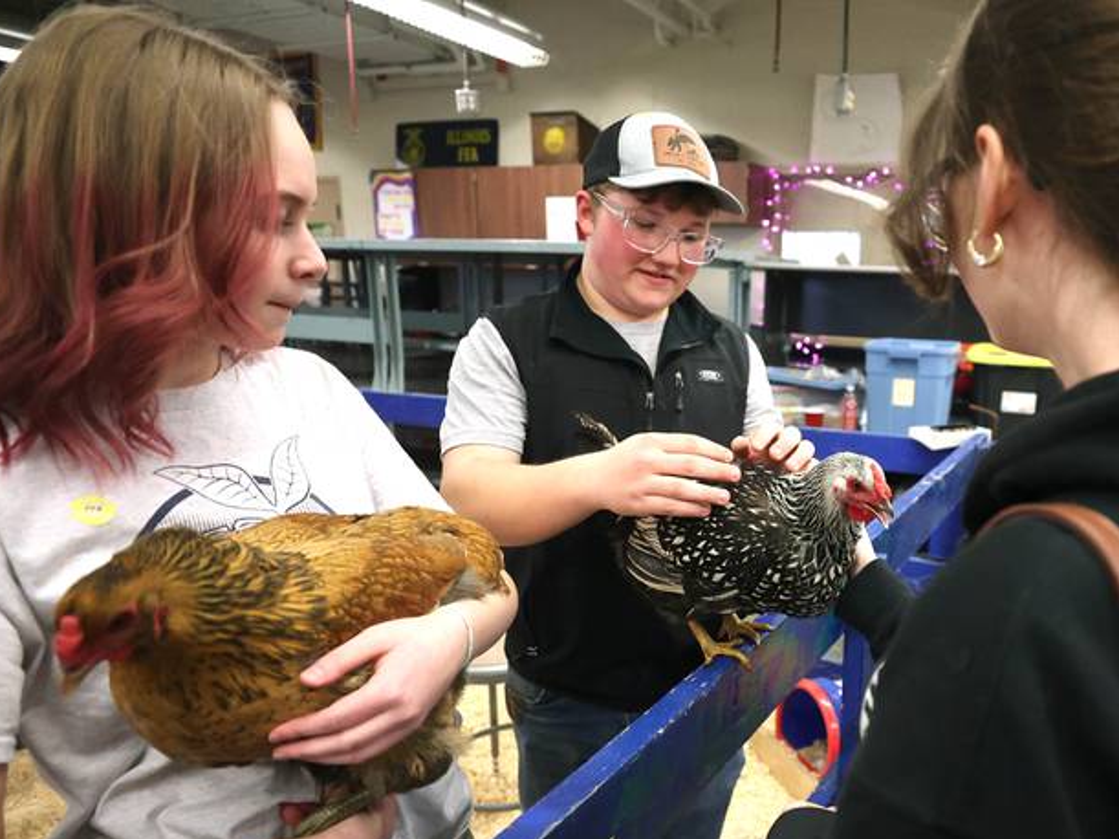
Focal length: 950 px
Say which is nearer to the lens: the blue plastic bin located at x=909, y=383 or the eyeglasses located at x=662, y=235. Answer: the eyeglasses
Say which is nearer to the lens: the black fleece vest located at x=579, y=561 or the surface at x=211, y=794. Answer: the surface at x=211, y=794
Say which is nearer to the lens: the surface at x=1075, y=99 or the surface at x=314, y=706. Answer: the surface at x=1075, y=99
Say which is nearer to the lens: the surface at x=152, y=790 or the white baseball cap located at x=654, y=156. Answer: the surface at x=152, y=790
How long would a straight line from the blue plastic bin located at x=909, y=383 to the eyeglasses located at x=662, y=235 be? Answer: 2046 mm
